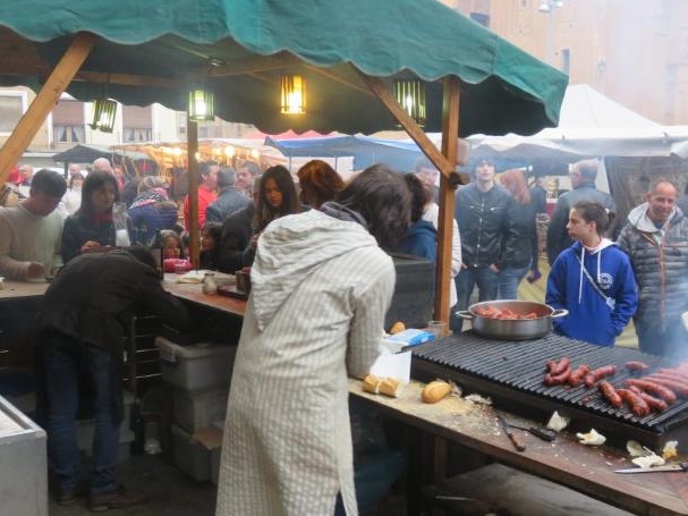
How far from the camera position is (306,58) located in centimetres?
346

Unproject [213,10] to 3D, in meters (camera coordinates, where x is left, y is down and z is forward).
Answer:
(0.55, -1.05, 3.14)

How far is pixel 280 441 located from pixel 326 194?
2.58 m

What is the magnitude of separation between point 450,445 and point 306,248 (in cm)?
206

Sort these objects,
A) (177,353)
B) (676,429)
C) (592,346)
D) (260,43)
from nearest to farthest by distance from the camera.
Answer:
(676,429)
(260,43)
(592,346)
(177,353)

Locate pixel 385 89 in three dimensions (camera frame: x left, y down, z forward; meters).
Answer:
(-0.24, -0.96, 4.14)

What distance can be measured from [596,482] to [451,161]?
2.42 m

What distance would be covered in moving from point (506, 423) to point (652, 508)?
2.69 feet

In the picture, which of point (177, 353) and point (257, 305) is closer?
point (257, 305)

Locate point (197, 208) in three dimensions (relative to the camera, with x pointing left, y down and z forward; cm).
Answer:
(143, -49, 734)

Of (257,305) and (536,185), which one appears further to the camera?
(536,185)

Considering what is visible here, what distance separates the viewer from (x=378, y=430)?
4231 mm

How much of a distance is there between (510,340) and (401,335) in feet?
1.94

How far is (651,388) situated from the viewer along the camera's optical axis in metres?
2.94

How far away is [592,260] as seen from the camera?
15.9 feet

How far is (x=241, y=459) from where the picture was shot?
2.86 metres

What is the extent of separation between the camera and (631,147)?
9.37 metres

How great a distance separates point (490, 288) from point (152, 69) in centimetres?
424

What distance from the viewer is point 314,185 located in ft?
16.3

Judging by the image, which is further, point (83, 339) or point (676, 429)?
point (83, 339)

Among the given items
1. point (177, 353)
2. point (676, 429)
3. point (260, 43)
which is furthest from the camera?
point (177, 353)

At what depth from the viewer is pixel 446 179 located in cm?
444

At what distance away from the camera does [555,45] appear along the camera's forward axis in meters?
21.0
